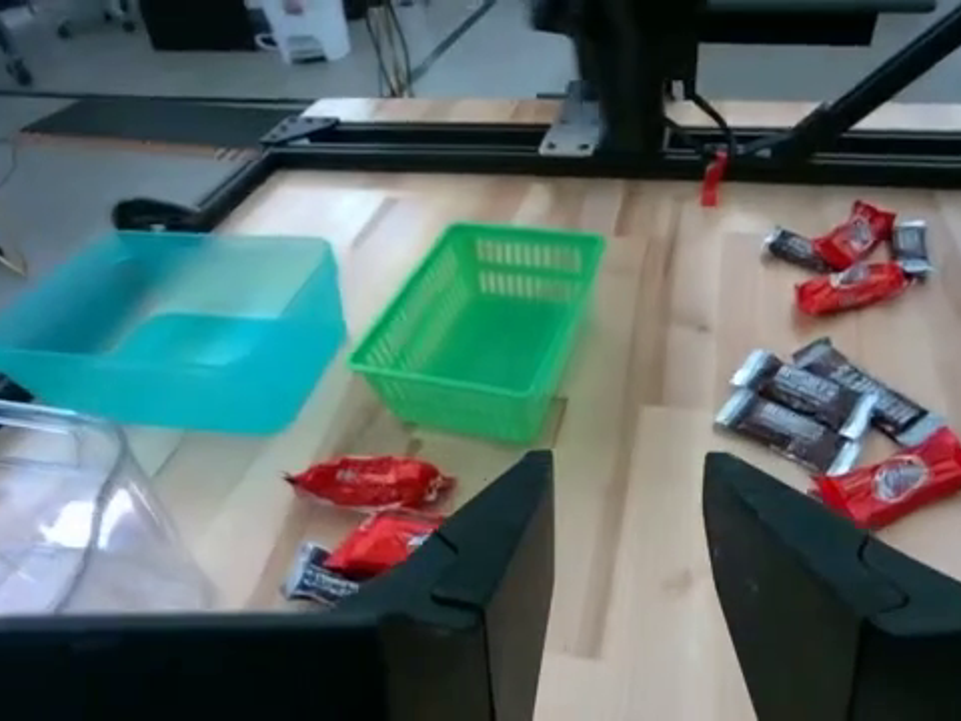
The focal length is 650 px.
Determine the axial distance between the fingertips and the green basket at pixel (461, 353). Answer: 313 mm
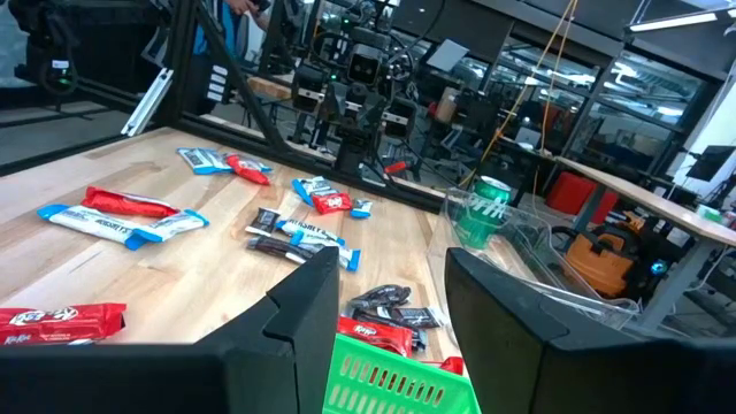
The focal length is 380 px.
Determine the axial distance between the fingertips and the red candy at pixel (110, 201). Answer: 279 mm
